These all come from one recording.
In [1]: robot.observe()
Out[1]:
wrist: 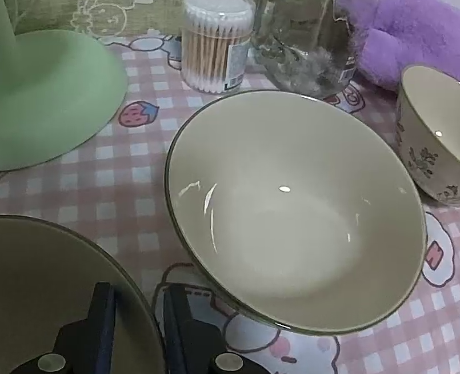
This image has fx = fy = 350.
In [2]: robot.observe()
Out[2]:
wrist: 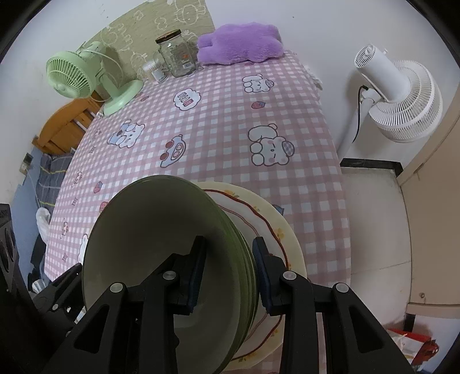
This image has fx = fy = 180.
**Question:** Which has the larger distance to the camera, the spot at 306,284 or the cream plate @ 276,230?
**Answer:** cream plate @ 276,230

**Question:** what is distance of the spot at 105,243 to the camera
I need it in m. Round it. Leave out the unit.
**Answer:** 0.11

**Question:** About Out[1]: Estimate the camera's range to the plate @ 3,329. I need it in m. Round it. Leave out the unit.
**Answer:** 0.12

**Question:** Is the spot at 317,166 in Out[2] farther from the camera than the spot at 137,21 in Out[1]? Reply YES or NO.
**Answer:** NO.

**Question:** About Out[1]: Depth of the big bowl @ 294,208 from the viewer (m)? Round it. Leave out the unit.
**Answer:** 0.21

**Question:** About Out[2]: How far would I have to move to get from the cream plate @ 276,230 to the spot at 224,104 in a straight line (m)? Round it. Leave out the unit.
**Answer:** 0.26

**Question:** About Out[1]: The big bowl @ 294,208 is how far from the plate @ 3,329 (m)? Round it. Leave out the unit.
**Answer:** 0.17

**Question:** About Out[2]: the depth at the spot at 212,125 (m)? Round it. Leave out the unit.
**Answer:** 0.28

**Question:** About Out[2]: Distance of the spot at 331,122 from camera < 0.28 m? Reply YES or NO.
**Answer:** NO.

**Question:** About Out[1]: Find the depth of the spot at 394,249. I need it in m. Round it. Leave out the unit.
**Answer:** 0.16

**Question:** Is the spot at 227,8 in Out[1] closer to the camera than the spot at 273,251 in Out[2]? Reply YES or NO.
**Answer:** NO.

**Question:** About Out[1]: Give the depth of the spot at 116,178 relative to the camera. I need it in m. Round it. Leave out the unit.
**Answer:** 0.22

